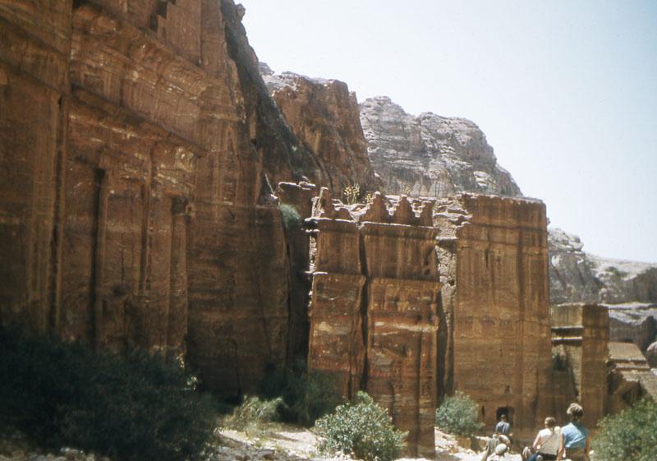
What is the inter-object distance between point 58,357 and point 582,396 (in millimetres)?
28474

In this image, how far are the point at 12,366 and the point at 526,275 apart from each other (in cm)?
2697

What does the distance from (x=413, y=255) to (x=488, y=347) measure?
8041 mm

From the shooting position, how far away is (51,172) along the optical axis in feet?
41.9

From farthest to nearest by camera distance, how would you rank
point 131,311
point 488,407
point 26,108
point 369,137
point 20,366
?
point 369,137
point 488,407
point 131,311
point 26,108
point 20,366

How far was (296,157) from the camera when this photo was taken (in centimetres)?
3350

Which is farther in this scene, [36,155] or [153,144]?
[153,144]

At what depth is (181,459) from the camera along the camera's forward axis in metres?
11.0

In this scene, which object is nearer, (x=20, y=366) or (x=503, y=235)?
(x=20, y=366)

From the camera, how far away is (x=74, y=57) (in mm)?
14109

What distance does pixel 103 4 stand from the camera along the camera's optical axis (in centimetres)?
1438

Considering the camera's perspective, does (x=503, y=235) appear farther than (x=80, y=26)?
Yes

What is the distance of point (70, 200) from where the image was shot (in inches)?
554

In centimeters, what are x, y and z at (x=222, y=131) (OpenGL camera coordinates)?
(-270, 250, -2470)

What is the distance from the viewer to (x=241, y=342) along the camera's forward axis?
24406mm

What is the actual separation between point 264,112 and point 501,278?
1063 cm

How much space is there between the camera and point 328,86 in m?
45.1

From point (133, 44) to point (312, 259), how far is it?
11.5 metres

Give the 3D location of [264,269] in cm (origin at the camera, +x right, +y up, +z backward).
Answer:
(-164, -99, -2512)

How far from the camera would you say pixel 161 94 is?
16250mm

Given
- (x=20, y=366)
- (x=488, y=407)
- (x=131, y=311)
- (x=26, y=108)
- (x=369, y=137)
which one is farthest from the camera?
(x=369, y=137)

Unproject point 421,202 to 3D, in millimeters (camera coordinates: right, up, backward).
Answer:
(2691, 806, -28141)

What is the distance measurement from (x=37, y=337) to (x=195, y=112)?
7.05 metres
